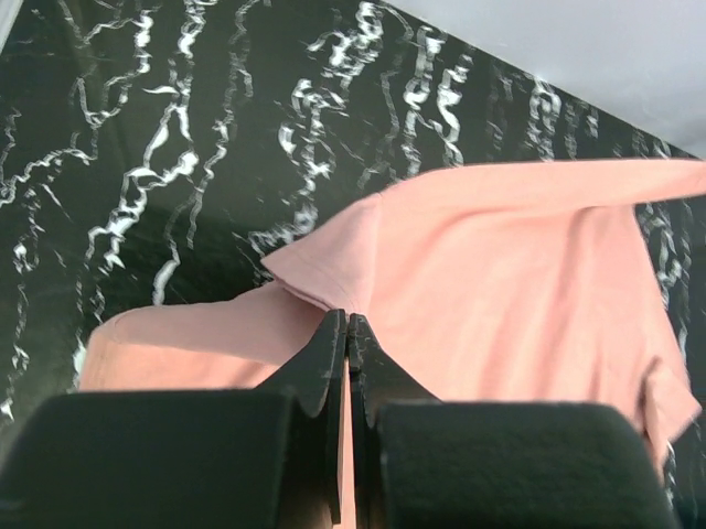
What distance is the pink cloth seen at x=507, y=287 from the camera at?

Approximately 45.5 cm.

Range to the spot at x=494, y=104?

Approximately 48.8 cm.

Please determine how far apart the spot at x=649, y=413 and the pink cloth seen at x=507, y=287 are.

Approximately 22.6 cm.

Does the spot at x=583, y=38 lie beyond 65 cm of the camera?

Nope.

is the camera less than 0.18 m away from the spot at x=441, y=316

Nope.

